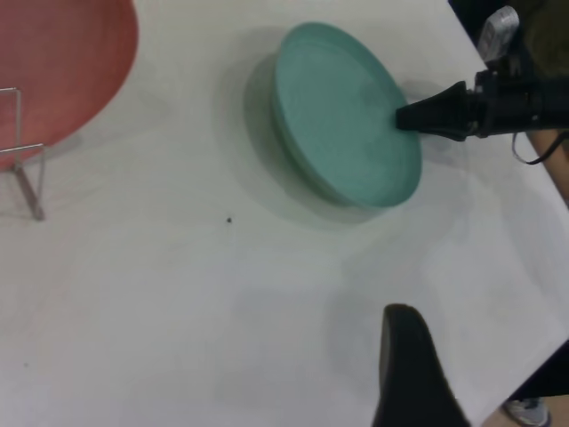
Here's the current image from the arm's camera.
Q1. How far does the point at (381, 81) lie from the point of view of this shot?
1. 13.0cm
2. 59.6cm
3. 127.7cm
4. 27.8cm
A1. 2. 59.6cm

Q2. camera to the point at (306, 167) distance pls
1. 12.6cm
2. 47.9cm
3. 19.7cm
4. 30.7cm
A2. 2. 47.9cm

Q3. Is it the case that the point at (188, 297) lies farther from the camera than the point at (281, 92)?
1. No
2. Yes
A3. 1. No

Q4. the depth at the point at (330, 261)?
1. 97.8cm
2. 47.9cm
A4. 2. 47.9cm

Q5. Work out how far the point at (188, 297) is from the point at (281, 92).
1. 22.0cm
2. 34.1cm
A5. 1. 22.0cm

Q6. depth of the point at (498, 359)
1. 106.0cm
2. 27.3cm
3. 13.9cm
4. 53.8cm
A6. 4. 53.8cm

